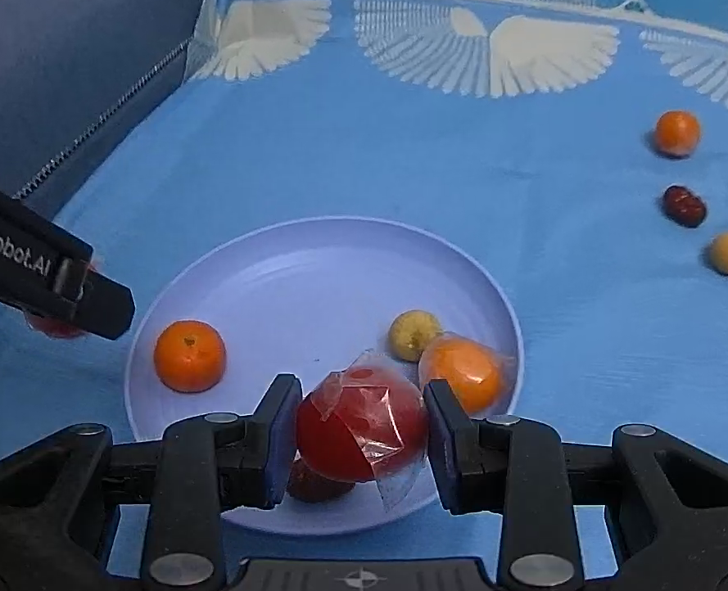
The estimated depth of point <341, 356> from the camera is 320 mm.
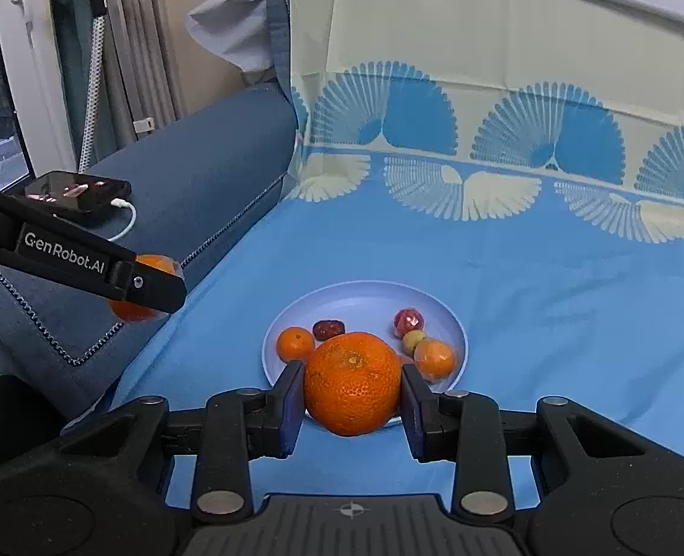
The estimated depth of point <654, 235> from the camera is 554 mm.
